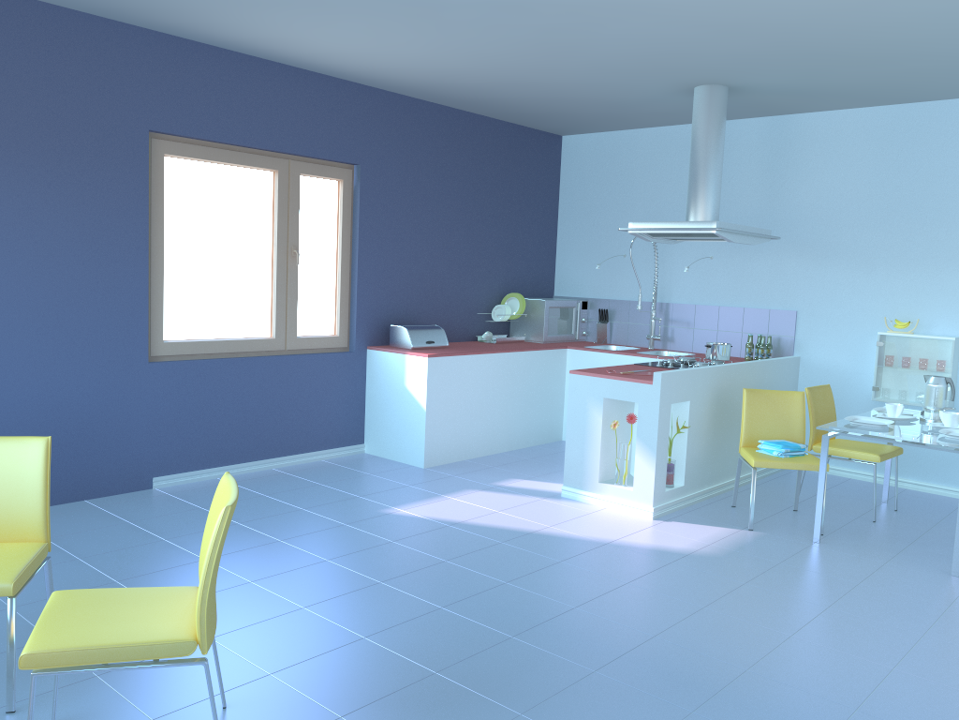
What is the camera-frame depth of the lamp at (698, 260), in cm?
618.1
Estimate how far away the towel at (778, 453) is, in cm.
455.9
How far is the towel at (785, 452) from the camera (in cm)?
455.6
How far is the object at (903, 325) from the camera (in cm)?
539.1
